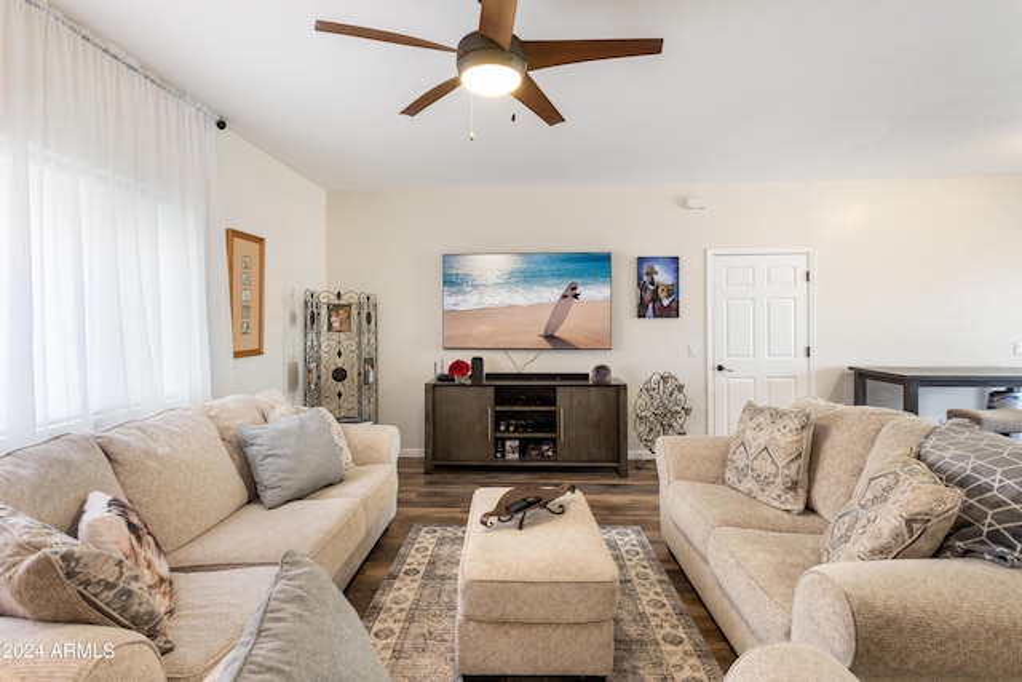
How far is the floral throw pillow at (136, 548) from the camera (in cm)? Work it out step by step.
Edges: (82, 509), (174, 592)
Real size ≈ 37.0 cm
Size in pixels = sqrt((174 - 82)^2 + (592 - 509)^2) = 124 px
Focal length ≈ 450 px
Distance from the camera = focal length * real size / size in pixels = 450 * 37.0 / 124 = 134.3 cm
